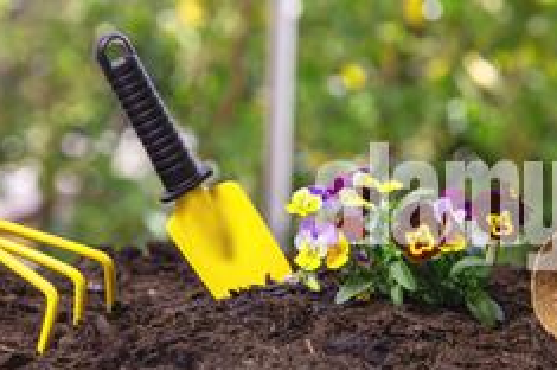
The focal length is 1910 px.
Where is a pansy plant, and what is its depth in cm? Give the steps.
Location: (399, 243)
Endpoints: (287, 209), (494, 262)
Span in pixels = √((494 - 287)² + (262 - 209)²) = 214 px
Physical span ≈ 13.1 cm
Depth = focal length × physical span / span in pixels = 1910 × 13.1 / 214 = 116.9 cm
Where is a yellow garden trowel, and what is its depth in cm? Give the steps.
Location: (183, 179)
Endpoints: (100, 39), (252, 285)
Span in pixels = √((252 - 100)² + (285 - 39)²) = 289 px
Physical span ≈ 18.9 cm
Depth = focal length × physical span / span in pixels = 1910 × 18.9 / 289 = 124.9 cm
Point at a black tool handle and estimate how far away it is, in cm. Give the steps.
Location: (150, 117)
Endpoints: (105, 36), (188, 190)
Span in pixels = √((188 - 105)² + (190 - 36)²) = 175 px
Physical span ≈ 11.2 cm
Depth = focal length × physical span / span in pixels = 1910 × 11.2 / 175 = 122.2 cm
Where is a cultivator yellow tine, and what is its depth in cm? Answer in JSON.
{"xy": [60, 245], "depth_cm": 115.3}
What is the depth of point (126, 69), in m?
1.211
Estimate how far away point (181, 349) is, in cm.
107.4
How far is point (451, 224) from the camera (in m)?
1.174
